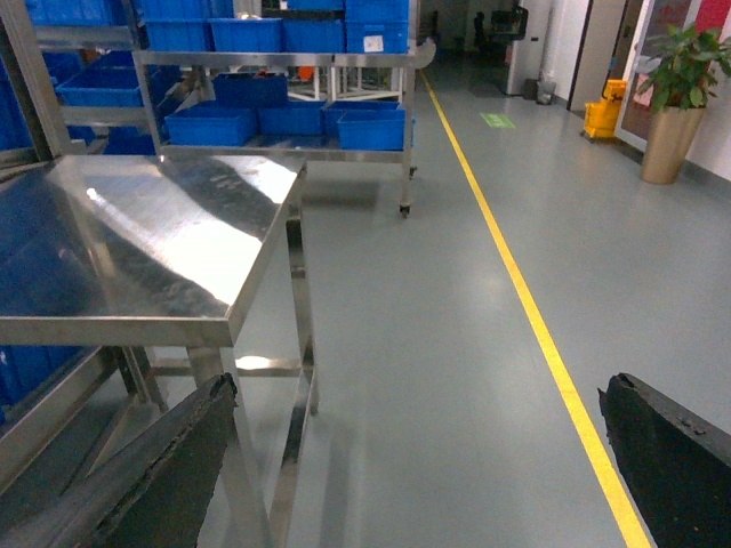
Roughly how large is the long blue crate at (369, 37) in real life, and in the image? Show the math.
Real span ~ 32.0 cm
Opposite edges: (347, 37), (408, 37)
Span in the image = 408 - 347 = 61 px
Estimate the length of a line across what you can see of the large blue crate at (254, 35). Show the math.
Real span ~ 35.4 cm
Opposite edges: (213, 35), (281, 35)
Span in the image = 281 - 213 = 68 px
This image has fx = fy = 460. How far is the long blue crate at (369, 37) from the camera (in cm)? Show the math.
Depth = focal length * real span / span in the image = 460 * 32.0 / 61 = 241.3 cm
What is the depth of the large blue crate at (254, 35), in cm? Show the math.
Depth = focal length * real span / span in the image = 460 * 35.4 / 68 = 239.5 cm
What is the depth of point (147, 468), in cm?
7.0
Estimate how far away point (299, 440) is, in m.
1.080
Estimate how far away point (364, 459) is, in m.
1.260
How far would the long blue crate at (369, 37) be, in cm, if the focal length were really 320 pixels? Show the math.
Depth = focal length * real span / span in the image = 320 * 32.0 / 61 = 167.9 cm
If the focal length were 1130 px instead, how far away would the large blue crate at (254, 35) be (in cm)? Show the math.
Depth = focal length * real span / span in the image = 1130 * 35.4 / 68 = 588.3 cm
